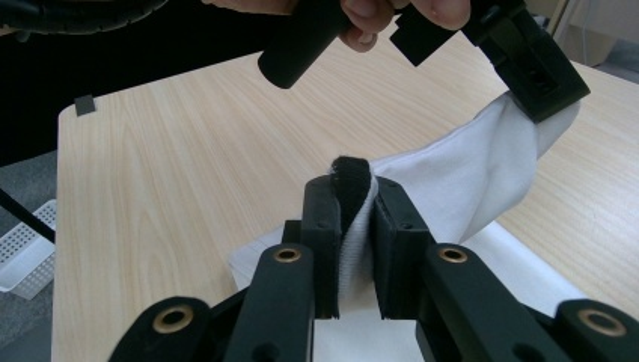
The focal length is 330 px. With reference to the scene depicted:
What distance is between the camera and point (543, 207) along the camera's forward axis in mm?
256

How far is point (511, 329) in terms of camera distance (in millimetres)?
50

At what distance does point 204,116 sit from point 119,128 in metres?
0.094

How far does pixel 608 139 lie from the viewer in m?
0.309

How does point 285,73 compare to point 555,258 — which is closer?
point 285,73

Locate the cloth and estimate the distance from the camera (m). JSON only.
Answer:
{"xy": [466, 174], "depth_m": 0.138}

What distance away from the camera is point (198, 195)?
0.283 m

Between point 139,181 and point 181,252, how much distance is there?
0.332ft

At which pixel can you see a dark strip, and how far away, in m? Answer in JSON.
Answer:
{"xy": [350, 172], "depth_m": 0.101}

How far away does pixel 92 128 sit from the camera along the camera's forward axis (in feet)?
1.207

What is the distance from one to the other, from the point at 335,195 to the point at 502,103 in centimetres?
11.1

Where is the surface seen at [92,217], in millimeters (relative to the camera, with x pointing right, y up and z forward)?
(-189, -31, 272)

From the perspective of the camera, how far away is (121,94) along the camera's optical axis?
0.423 meters

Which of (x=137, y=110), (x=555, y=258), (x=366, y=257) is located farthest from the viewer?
(x=137, y=110)

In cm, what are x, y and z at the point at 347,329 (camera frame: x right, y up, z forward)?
(1.7, -8.9, 19.6)

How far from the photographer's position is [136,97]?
16.33 inches

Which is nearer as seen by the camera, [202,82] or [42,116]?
[202,82]

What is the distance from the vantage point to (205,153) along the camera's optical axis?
0.325m

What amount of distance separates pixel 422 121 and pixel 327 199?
284 millimetres
